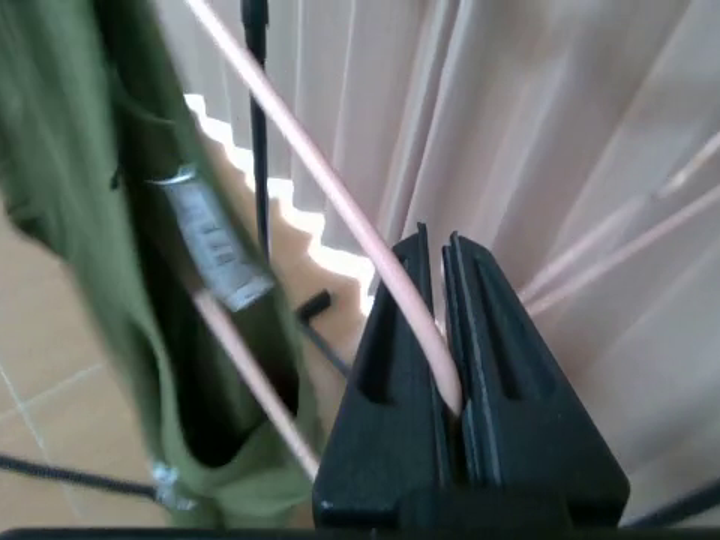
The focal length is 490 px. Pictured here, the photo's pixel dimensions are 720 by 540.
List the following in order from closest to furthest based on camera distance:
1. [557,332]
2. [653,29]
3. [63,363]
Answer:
[653,29], [557,332], [63,363]

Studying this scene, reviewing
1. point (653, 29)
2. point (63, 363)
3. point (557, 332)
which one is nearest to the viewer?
point (653, 29)

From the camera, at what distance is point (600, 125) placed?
546 mm

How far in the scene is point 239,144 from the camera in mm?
1250

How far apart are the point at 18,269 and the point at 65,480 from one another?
53.7 cm

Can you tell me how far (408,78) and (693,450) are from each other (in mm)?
739

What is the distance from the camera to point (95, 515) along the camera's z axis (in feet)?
3.090

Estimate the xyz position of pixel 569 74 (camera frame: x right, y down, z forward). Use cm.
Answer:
(24.0, -22.5, 53.7)

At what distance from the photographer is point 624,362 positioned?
0.736m

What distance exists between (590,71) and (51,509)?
1.144 metres

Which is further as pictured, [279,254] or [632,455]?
[279,254]

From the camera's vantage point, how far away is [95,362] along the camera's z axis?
1.104 metres

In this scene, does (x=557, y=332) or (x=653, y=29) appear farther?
(x=557, y=332)

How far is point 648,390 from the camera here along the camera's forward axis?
73.3 centimetres

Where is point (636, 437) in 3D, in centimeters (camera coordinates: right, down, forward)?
(48.7, 29.5, 81.1)

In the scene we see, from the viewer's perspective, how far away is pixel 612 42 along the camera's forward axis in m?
0.486

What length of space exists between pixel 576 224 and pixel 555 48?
0.235 meters

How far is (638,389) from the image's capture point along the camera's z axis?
74.8cm

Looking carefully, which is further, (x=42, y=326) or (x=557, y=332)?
(x=42, y=326)

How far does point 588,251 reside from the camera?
2.106ft

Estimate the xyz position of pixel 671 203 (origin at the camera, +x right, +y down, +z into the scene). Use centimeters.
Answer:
(36.6, -7.9, 53.9)

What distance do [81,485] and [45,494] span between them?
0.203ft

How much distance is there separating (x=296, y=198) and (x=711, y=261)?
0.878m
